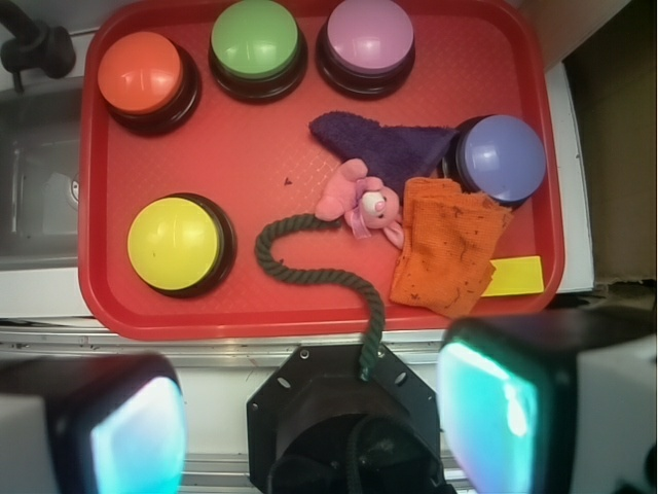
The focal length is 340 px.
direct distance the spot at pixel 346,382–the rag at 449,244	13.5 cm.
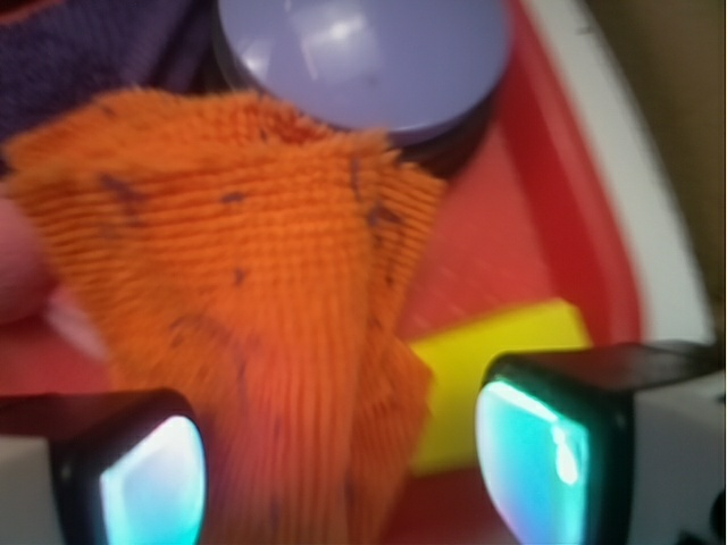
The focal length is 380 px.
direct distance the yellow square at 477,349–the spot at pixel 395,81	7.0 cm.
